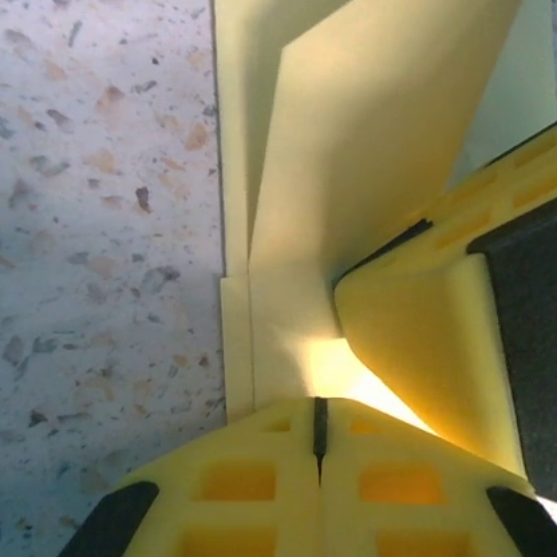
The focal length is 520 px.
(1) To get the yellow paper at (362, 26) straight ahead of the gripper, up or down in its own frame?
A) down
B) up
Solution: B
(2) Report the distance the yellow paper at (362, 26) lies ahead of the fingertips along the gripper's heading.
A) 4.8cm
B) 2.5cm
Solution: B
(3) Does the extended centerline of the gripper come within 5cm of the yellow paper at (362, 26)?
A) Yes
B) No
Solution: B
